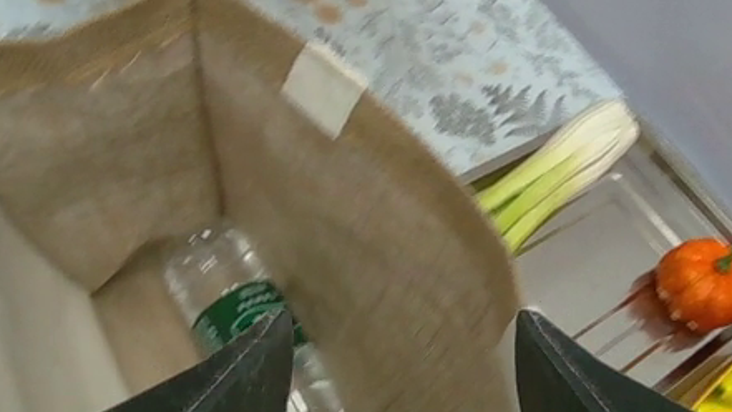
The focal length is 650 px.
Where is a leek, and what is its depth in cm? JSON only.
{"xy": [598, 137], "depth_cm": 59.7}
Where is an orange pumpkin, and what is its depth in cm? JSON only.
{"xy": [704, 278], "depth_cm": 53.3}
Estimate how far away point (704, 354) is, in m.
0.554
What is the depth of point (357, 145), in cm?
31.0
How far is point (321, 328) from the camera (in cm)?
45.0
